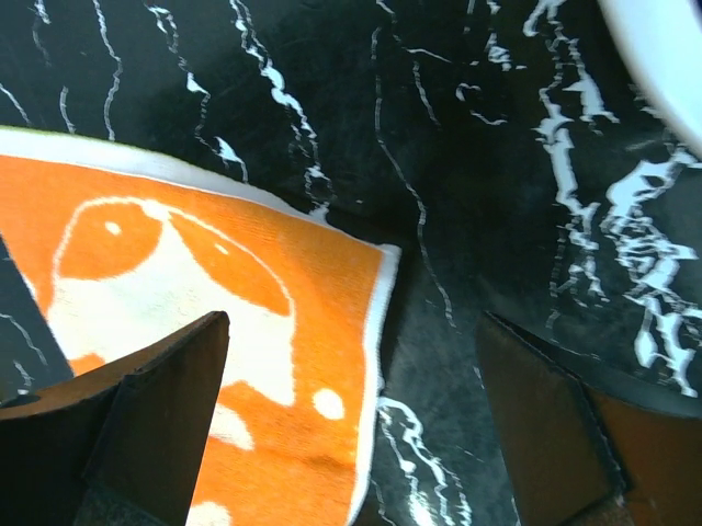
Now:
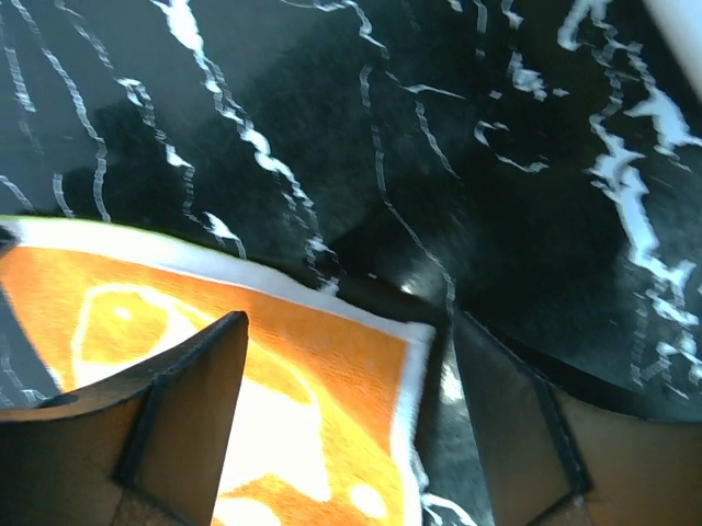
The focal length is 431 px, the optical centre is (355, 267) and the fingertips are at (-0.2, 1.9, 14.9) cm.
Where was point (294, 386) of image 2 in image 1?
[275, 296]
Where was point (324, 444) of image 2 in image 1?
[295, 352]
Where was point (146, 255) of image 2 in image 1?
[148, 170]
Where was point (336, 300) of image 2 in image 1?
[324, 223]
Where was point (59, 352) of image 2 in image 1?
[39, 264]
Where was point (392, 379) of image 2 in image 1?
[365, 293]
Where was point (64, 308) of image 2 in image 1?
[49, 221]
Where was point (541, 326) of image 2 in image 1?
[489, 249]
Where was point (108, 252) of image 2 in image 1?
[106, 167]
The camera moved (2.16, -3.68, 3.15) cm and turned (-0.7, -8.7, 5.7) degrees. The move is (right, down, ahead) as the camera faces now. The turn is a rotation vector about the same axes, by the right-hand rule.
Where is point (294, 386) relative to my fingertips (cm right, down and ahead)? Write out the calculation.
In image 1: (275, 296)
Lens distortion: small
With the camera's turn undone = (275, 296) rotated by (0.7, 8.7, -5.7) degrees = (344, 295)
Shift in y = 295 - 386 = -91 px
Pixels from centre = 295 - 267 = 28 px
Depth = (focal length * move down - pixels from centre * move ahead) / shift = (431 * (-3.68) - 28 * 3.15) / (-91) = (-1586.08 - 88.2) / (-91) = -1674.28 / (-91) = 18.4 cm
Right of the camera = (x - centre x) * depth / focal length = (294 - 355) * 18.4 / 431 = -2.6 cm
Down from the camera = (y - centre y) * depth / focal length = (386 - 267) * 18.4 / 431 = 5.1 cm
From the fingertips = (right, down, depth) - fingertips = (-2.6, 5.1, 18.4) - (-0.2, 1.9, 14.9) = (-2.4, 3.2, 3.5) cm
Between the fingers? no
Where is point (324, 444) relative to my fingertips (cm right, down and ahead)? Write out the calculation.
In image 1: (295, 352)
Lens distortion: small
With the camera's turn undone = (295, 352) rotated by (0.7, 8.7, -5.7) degrees = (369, 348)
Shift in y = 348 - 444 = -96 px
Pixels from centre = 348 - 267 = 81 px
Depth = (focal length * move down - pixels from centre * move ahead) / shift = (431 * (-3.68) - 81 * 3.15) / (-96) = (-1586.08 - 255.15) / (-96) = -1841.23 / (-96) = 19.2 cm
Right of the camera = (x - centre x) * depth / focal length = (324 - 355) * 19.2 / 431 = -1.4 cm
Down from the camera = (y - centre y) * depth / focal length = (444 - 267) * 19.2 / 431 = 7.9 cm
From the fingertips = (right, down, depth) - fingertips = (-1.4, 7.9, 19.2) - (-0.2, 1.9, 14.9) = (-1.2, 6.0, 4.3) cm
Between the fingers? no
